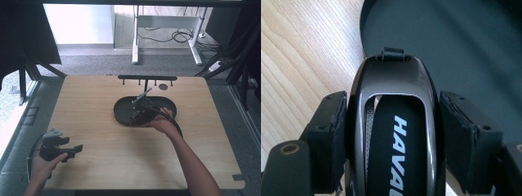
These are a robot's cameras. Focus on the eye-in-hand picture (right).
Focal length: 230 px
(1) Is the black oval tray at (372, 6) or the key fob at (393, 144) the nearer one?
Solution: the key fob
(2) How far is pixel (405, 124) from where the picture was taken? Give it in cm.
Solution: 8.3 centimetres
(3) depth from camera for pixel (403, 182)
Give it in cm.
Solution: 7.9 centimetres
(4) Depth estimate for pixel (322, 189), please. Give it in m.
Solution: 0.072 metres
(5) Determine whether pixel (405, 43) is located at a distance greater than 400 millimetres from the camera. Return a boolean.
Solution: false
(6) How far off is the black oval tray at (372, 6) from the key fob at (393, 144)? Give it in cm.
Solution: 17.5 centimetres
